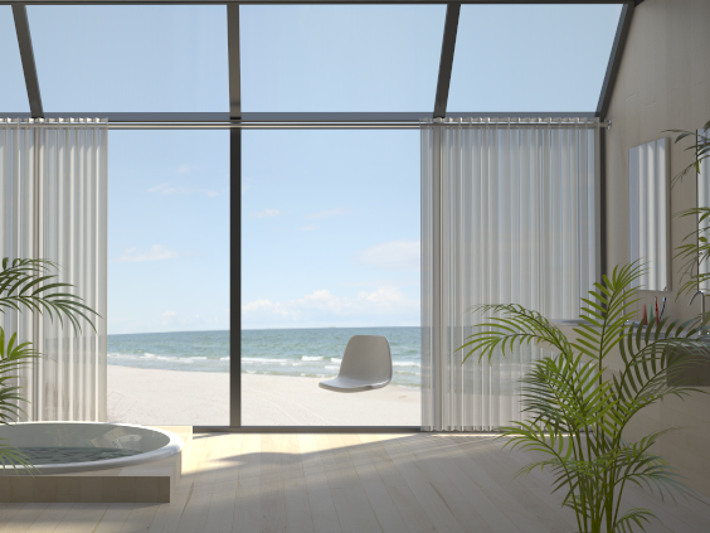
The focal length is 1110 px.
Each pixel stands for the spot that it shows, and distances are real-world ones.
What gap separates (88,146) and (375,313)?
35.5 feet

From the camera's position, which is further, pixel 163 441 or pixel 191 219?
pixel 191 219

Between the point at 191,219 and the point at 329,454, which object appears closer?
the point at 329,454

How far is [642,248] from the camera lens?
687cm

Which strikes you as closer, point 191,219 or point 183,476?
point 183,476

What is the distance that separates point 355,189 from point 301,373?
3050 millimetres

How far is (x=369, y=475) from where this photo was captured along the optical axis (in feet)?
19.8

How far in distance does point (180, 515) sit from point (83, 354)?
2580mm

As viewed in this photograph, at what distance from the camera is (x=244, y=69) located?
58.1 ft

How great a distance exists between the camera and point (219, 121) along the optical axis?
293 inches

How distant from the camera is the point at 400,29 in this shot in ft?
58.2

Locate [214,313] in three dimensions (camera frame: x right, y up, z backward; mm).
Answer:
(-2233, -740, -17625)

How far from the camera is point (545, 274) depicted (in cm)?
756

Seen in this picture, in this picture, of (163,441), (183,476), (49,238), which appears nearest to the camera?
(183,476)

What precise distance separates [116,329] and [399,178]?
5.06m

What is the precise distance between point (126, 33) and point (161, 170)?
7.34 ft

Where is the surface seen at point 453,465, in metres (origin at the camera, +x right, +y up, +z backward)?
(0.55, -1.12, -6.38)

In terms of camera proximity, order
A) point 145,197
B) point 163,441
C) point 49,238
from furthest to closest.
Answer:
point 145,197
point 49,238
point 163,441

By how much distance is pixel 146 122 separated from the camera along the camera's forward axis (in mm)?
7289

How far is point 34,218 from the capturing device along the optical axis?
7291mm

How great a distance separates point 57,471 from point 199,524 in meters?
0.89

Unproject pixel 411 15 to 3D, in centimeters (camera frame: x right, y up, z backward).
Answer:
(88, 398, -1774)

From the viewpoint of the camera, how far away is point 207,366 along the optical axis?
17.6 meters
